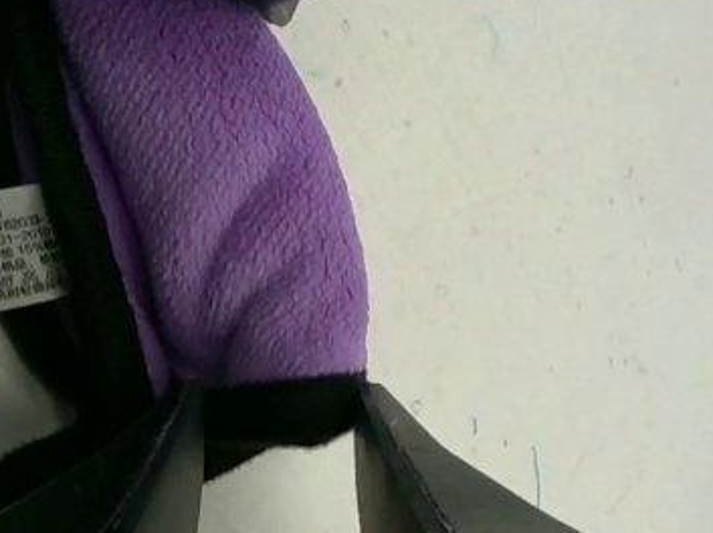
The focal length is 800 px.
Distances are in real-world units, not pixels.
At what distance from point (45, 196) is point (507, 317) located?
172 mm

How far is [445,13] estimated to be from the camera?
247mm

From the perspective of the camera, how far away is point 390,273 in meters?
0.23

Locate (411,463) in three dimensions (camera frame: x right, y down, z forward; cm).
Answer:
(0.7, 2.5, 10.1)

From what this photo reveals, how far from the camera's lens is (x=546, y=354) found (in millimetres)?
289

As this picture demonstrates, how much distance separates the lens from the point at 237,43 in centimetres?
13.9

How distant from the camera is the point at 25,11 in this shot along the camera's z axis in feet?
0.44

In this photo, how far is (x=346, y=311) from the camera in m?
0.15

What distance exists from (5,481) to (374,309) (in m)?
0.11

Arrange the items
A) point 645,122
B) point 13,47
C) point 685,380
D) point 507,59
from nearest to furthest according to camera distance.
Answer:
point 13,47 → point 507,59 → point 645,122 → point 685,380

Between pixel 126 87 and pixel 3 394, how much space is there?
0.06m

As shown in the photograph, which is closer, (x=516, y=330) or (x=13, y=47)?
(x=13, y=47)

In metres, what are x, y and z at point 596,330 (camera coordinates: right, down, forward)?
(0.093, 0.025, 0.317)

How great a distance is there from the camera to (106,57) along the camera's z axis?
0.433 ft

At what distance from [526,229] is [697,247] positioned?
15.3 cm

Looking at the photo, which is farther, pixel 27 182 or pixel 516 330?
pixel 516 330

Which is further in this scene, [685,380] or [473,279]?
[685,380]

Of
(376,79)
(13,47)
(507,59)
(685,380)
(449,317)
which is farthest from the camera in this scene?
(685,380)

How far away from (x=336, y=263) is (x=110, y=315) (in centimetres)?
4.2

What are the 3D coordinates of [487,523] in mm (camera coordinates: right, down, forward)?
(14, 27, 83)

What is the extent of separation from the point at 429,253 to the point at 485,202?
0.110 ft

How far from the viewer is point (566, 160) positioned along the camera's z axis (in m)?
0.30

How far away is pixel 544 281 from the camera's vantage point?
0.945 ft
